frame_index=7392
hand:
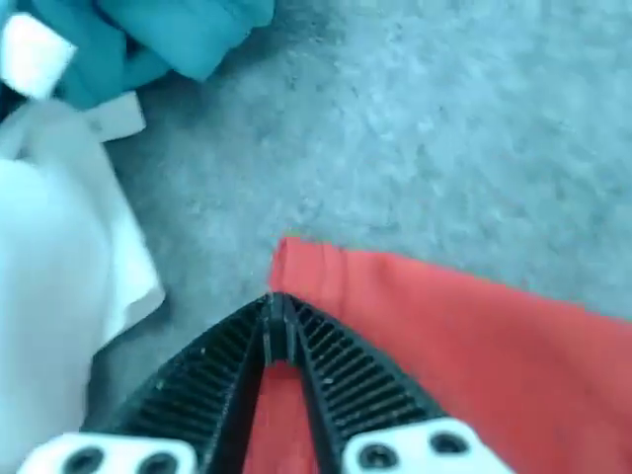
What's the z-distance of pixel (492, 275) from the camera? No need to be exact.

Around 0.15 m

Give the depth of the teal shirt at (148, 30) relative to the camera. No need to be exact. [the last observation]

Around 0.12 m

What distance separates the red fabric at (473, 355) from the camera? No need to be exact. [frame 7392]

Around 0.13 m

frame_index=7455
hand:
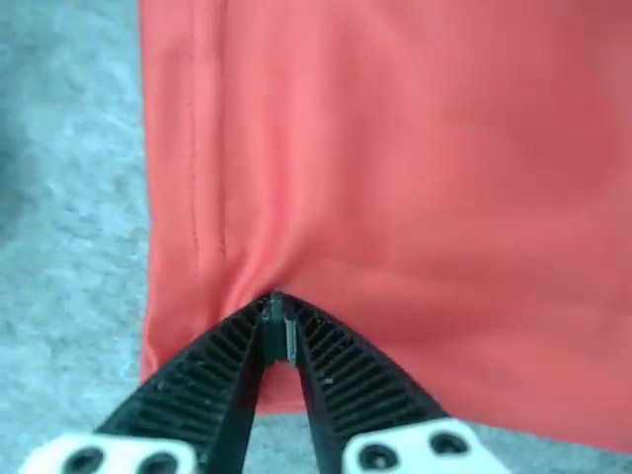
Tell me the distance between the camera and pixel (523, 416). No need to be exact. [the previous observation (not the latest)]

Around 0.13 m

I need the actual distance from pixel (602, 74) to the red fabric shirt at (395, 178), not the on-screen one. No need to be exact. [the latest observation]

Around 0.05 m

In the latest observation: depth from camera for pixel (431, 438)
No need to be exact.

Around 0.08 m

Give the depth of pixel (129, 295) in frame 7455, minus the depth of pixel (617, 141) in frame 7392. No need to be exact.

-0.03 m

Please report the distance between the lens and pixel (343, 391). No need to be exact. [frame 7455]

Around 0.09 m

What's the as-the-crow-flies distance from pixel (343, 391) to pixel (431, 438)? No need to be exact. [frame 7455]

Around 0.02 m

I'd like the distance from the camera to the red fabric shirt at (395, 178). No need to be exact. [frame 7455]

Around 0.12 m

